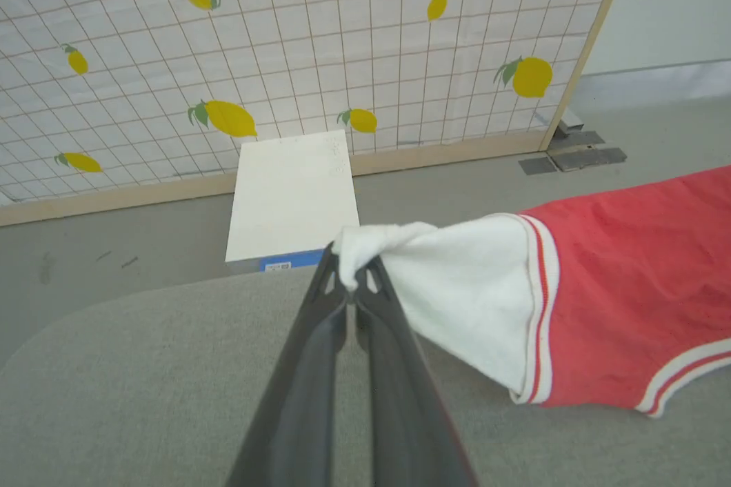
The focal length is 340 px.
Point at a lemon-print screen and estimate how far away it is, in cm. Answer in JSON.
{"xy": [242, 73], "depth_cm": 59.6}
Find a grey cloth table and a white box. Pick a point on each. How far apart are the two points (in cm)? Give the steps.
Grey cloth table: pixel (139, 376), depth ≈ 22.4 cm
White box: pixel (294, 197), depth ≈ 61.4 cm
Gap in the image plane ≈ 16.5 cm
Depth gap = 61.4 − 22.4 = 39.0 cm
Distance = √(gap in the image plane² + depth gap²) = √(16.5² + 39.0²) = 42.3 cm
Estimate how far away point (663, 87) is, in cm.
90.2
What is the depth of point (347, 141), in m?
0.740
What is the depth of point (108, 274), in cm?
74.5
